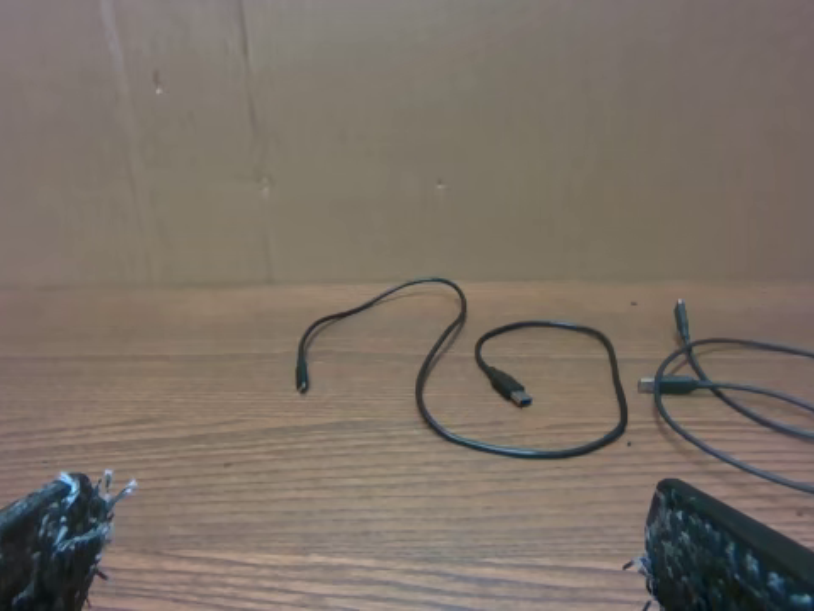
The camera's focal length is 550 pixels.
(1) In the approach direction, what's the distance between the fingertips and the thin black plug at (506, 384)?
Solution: Moving straight along its axis, the tool tip reaches the level of the thin black plug at (506, 384) after 29.1 centimetres.
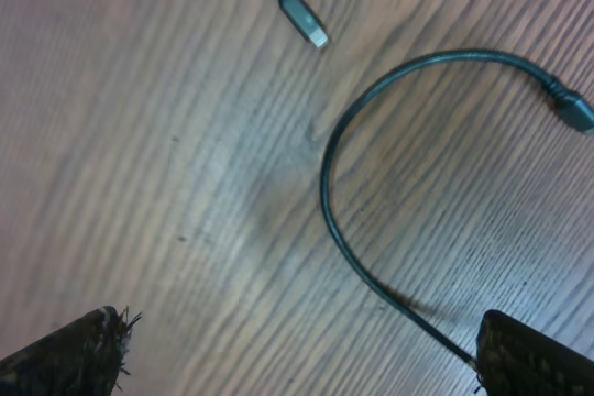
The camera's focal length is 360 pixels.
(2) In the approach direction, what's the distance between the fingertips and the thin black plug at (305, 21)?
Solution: Moving straight along its axis, the tool tip reaches the level of the thin black plug at (305, 21) after 12.3 centimetres.
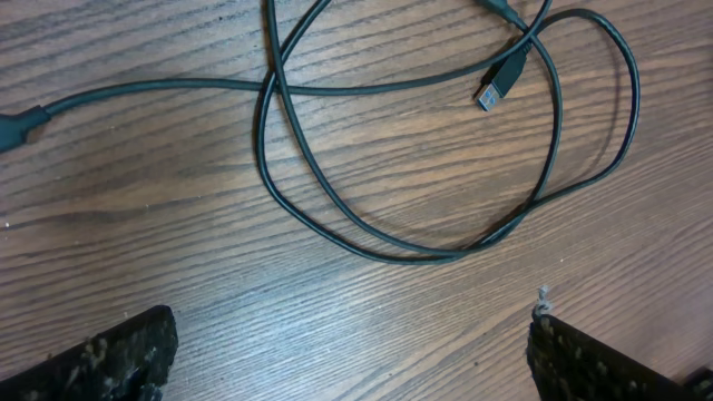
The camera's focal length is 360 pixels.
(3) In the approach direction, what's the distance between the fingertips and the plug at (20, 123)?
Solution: Moving straight along its axis, the tool tip reaches the level of the plug at (20, 123) after 7.8 centimetres.
